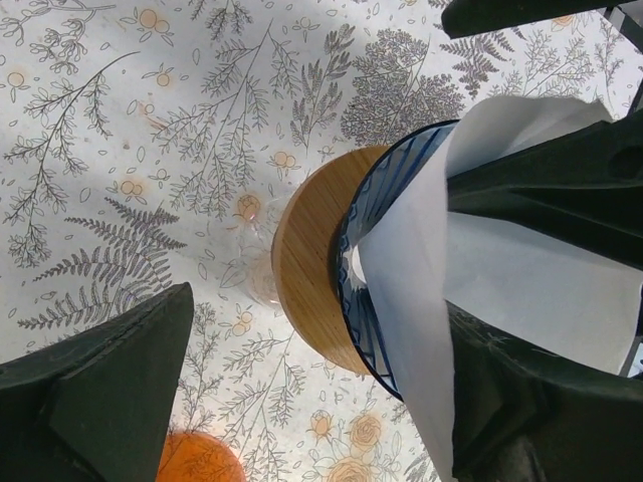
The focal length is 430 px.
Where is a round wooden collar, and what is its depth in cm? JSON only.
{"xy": [319, 203], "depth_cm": 17.8}
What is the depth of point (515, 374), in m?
0.07
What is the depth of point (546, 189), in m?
0.13
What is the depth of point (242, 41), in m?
0.31
